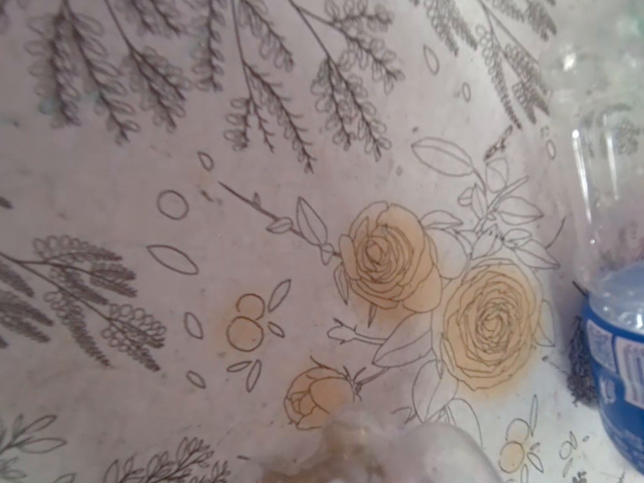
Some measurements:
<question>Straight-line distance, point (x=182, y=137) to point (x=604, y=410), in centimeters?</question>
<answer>roughly 13.8 centimeters</answer>
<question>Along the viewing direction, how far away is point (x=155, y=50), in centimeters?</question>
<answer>roughly 9.8 centimeters</answer>
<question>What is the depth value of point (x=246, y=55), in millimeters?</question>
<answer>roughly 103 millimeters</answer>
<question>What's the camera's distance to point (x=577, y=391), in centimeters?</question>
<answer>roughly 14.0 centimeters</answer>
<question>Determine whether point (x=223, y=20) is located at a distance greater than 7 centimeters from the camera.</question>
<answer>yes</answer>
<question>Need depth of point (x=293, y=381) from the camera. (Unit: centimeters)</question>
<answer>roughly 10.9 centimeters</answer>
